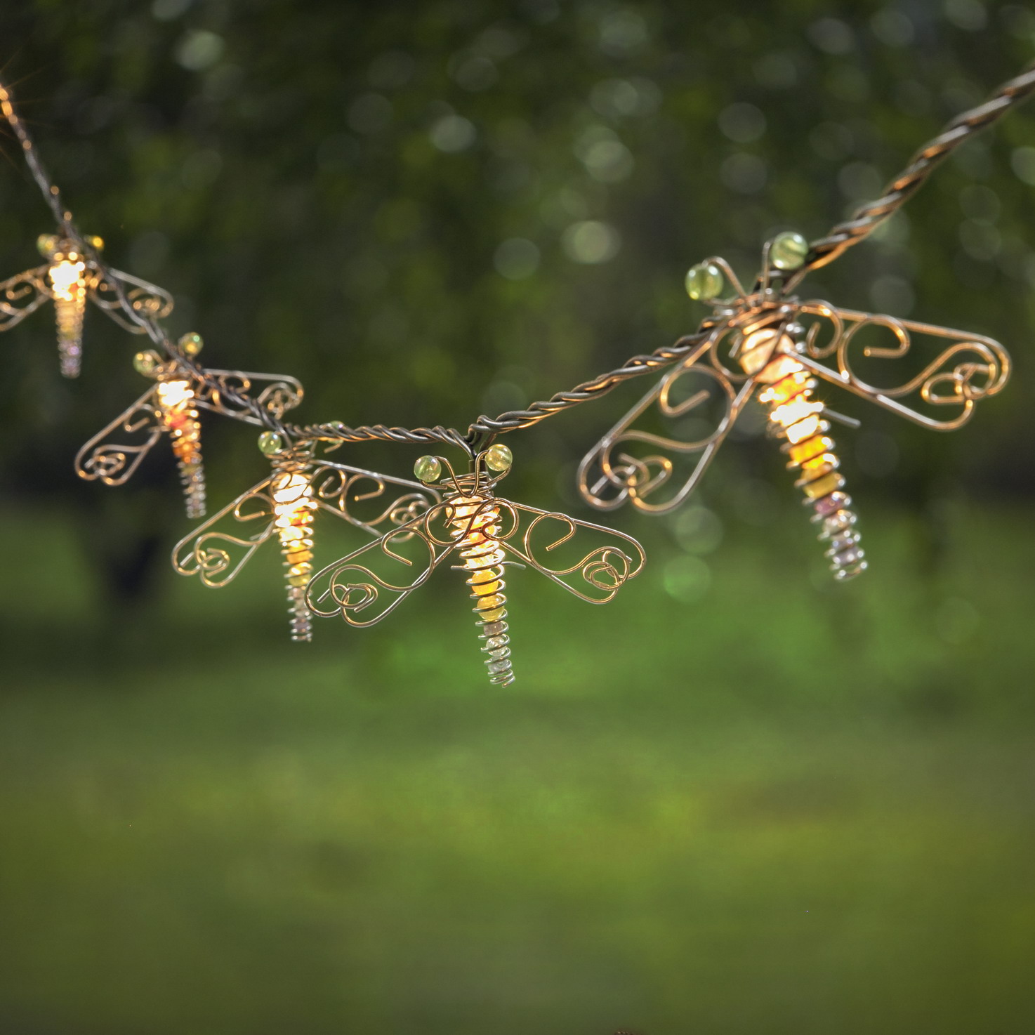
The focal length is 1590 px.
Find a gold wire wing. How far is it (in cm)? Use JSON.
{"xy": [926, 386], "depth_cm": 36.9}
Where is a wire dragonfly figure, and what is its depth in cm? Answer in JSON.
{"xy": [786, 388], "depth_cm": 36.7}
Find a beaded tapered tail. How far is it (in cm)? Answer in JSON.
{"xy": [806, 444], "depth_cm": 36.9}
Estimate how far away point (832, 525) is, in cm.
36.8
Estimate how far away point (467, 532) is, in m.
0.42
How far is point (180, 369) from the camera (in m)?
0.52
